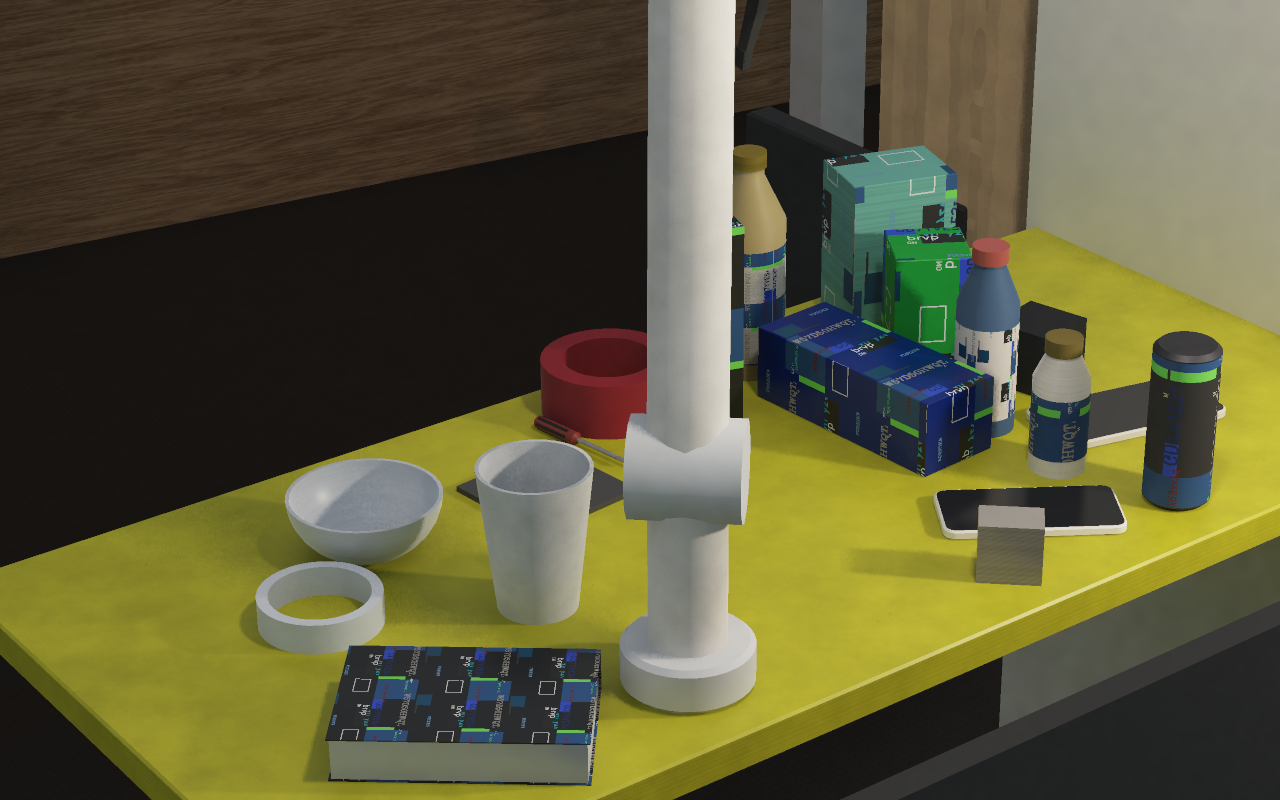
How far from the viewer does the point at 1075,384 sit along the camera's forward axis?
2.246m

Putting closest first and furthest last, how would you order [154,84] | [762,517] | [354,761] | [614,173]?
[354,761] < [762,517] < [154,84] < [614,173]

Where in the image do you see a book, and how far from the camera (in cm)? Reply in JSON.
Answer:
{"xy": [466, 715], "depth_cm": 191.8}

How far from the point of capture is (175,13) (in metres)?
5.049

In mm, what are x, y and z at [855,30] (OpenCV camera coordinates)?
(380, -651, 5049)

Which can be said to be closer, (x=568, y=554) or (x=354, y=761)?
(x=354, y=761)

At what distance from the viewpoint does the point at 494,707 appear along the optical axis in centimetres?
192.7

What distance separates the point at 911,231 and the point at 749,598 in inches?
17.47

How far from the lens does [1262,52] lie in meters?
2.442

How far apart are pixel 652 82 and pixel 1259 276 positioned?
872 millimetres

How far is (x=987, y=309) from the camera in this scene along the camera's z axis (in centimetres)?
229.6

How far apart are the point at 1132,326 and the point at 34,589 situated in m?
0.994

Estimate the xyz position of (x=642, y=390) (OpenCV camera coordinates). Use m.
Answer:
(0.002, -0.008, 2.339)

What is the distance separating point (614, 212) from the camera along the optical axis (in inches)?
206.23

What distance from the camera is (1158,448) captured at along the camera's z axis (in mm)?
2212

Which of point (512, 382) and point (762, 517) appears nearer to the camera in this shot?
point (762, 517)

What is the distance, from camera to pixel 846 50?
16.578 ft

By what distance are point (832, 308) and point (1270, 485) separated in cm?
39.7
